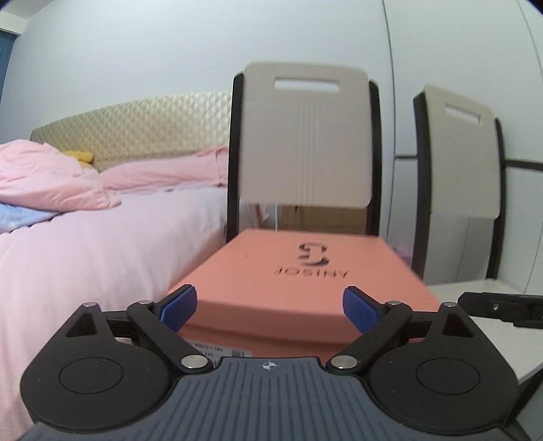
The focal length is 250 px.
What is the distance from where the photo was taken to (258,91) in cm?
51.3

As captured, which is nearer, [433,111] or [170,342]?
[170,342]

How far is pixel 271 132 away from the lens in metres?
0.524

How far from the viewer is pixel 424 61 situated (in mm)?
885

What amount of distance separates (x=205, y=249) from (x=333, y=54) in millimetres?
1401

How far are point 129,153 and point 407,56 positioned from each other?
1668 millimetres

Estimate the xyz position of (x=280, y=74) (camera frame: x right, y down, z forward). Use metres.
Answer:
(0.026, -0.350, 0.505)

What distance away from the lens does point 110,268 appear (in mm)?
223

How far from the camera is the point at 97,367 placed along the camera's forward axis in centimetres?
4.9

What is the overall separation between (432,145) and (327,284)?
0.465 meters

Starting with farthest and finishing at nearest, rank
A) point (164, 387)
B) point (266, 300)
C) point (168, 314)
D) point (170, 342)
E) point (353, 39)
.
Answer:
point (353, 39), point (266, 300), point (168, 314), point (170, 342), point (164, 387)

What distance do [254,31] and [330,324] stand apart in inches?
62.59

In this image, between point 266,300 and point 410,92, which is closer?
point 266,300

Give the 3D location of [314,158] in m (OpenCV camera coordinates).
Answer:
(0.097, -0.148, 0.526)

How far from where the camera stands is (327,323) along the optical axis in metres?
0.226

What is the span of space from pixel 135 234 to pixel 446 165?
0.666 m

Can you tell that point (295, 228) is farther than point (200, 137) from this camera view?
No

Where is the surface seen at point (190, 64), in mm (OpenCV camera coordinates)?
(-462, -961, 1226)

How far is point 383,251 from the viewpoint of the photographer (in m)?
0.424

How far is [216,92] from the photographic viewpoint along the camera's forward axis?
121.9 centimetres

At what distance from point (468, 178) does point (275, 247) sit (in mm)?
538

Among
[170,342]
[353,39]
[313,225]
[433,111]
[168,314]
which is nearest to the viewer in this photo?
[170,342]

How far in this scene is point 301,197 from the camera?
540 millimetres
